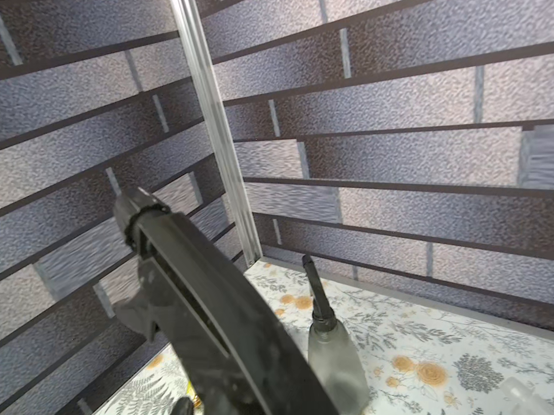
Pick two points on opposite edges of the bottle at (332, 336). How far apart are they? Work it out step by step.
True size ≈ 5.5 cm
Edge pixels: (308, 348), (346, 330)
Size in the image = √((346 - 308)² + (348 - 330)²) = 42 px
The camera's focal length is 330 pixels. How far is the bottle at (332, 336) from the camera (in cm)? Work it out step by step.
Distance = focal length · true size / size in the image = 330 · 5.5 / 42 = 43.2 cm
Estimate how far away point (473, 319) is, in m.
0.56
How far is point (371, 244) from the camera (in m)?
0.68
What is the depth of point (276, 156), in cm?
73.7
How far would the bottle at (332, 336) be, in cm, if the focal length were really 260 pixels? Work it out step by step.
Distance = focal length · true size / size in the image = 260 · 5.5 / 42 = 34.0 cm
